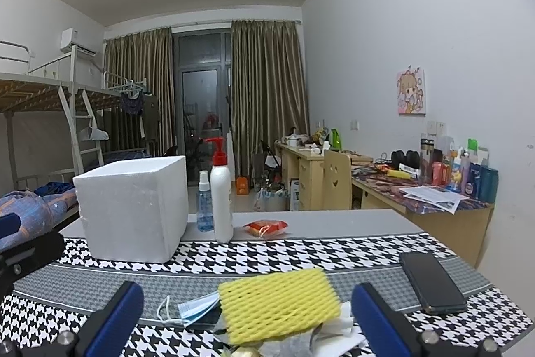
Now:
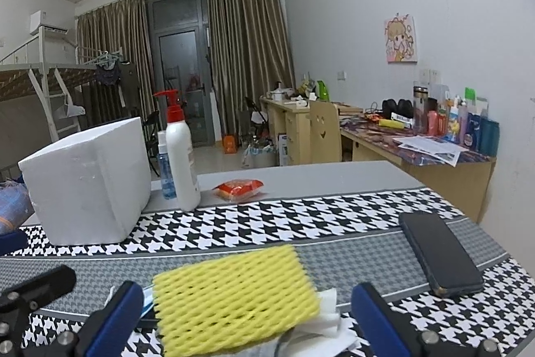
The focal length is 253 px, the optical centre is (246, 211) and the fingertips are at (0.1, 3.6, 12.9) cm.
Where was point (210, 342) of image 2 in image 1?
[265, 330]
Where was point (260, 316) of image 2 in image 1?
[301, 314]
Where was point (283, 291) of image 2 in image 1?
[316, 298]
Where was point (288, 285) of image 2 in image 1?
[320, 294]
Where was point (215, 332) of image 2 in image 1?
[269, 324]
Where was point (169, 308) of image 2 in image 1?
[233, 306]
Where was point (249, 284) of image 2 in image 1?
[292, 292]
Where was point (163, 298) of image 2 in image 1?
[228, 299]
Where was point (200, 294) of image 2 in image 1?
[257, 297]
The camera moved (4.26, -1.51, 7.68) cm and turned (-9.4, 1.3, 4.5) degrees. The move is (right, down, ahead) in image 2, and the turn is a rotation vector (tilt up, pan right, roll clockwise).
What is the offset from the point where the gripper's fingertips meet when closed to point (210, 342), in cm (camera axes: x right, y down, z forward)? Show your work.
Match in image 1: (265, 330)
Lens distortion: large, but it has little effect on this depth
With the camera's turn undone = (265, 330) rotated by (9.4, -1.3, -4.5) degrees = (265, 281)
Shift in y = 281 - 342 = -61 px
Pixels from centre = 281 - 211 = 70 px
Depth = (focal length * move down - pixels from centre * move ahead) / shift = (253 * (-1.51) - 70 * 7.68) / (-61) = (-382.03 - 537.6) / (-61) = -919.63 / (-61) = 15.1 cm
Right of the camera ~ -2.4 cm
Down from the camera ~ 8.7 cm
From the fingertips = (right, down, depth) - fingertips = (-2.4, 8.7, 15.1) - (0.1, 3.6, 12.9) = (-2.5, 5.1, 2.2) cm
Between the fingers? no
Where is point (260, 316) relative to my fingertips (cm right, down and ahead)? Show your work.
Match in image 1: (301, 314)
Lens distortion: small
With the camera's turn undone = (301, 314) rotated by (9.4, -1.3, -4.5) degrees = (298, 264)
Shift in y = 264 - 316 = -52 px
Pixels from centre = 264 - 211 = 53 px
Depth = (focal length * move down - pixels from centre * move ahead) / shift = (253 * (-1.51) - 53 * 7.68) / (-52) = (-382.03 - 407.04) / (-52) = -789.07 / (-52) = 15.2 cm
Right of the camera ~ 0.9 cm
Down from the camera ~ 6.7 cm
From the fingertips = (right, down, depth) - fingertips = (0.9, 6.7, 15.2) - (0.1, 3.6, 12.9) = (0.8, 3.1, 2.3) cm
Between the fingers? no
